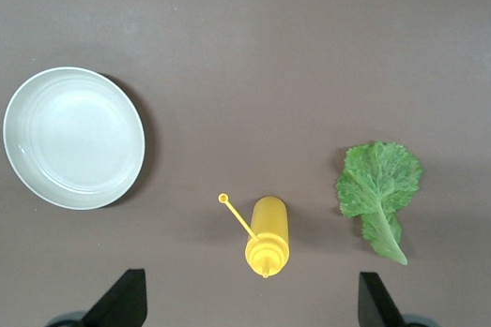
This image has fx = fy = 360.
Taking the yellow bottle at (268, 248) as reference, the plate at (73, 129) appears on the left side in the photo.
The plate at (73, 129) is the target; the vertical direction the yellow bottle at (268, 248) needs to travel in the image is up.
